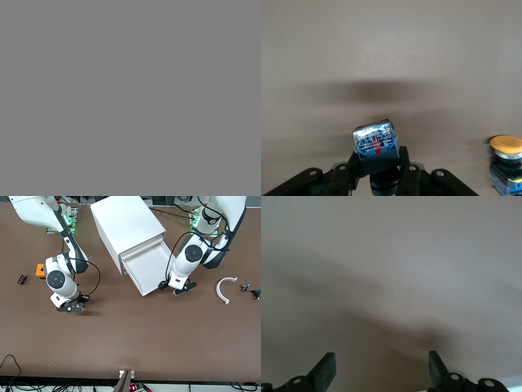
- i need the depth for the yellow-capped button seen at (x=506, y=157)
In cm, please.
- Approx. 20.3 centimeters
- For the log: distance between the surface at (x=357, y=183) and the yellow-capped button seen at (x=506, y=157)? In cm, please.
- Approx. 19.0 centimeters
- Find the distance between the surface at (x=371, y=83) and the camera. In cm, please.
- Approx. 20.8 centimeters
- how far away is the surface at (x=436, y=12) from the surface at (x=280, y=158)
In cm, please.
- Approx. 28.9 centimeters
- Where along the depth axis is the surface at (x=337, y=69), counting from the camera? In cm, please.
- Approx. 20.4 centimeters
